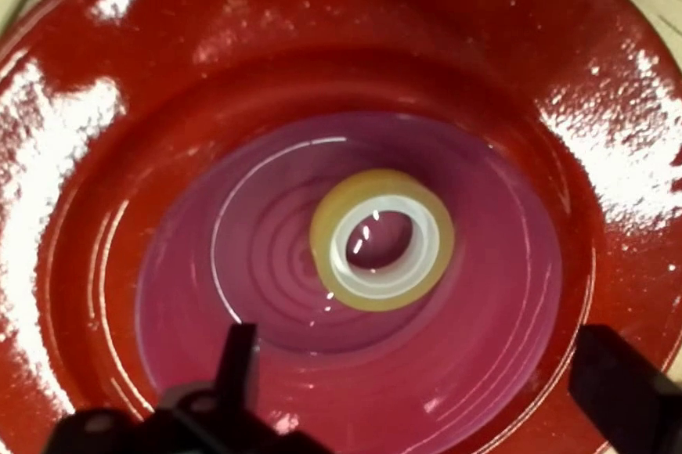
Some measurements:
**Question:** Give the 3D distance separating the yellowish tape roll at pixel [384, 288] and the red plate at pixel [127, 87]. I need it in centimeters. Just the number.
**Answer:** 9.9

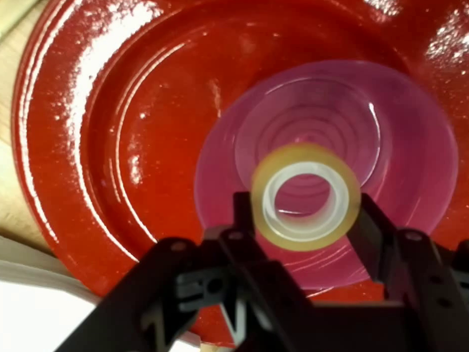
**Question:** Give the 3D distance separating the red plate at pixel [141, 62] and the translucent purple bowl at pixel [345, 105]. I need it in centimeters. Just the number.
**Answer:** 10.6

